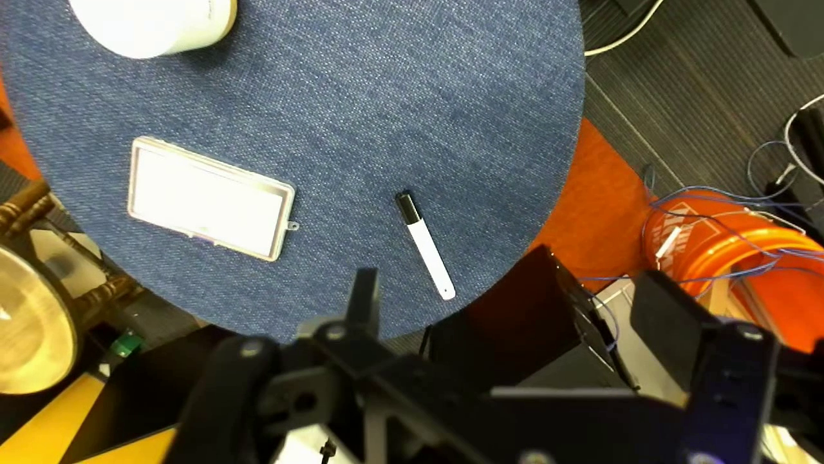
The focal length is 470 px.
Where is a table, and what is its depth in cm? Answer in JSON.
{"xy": [344, 129], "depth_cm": 49.4}
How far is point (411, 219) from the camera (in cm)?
52.4
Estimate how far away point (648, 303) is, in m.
0.151
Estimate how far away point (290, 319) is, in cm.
60.8
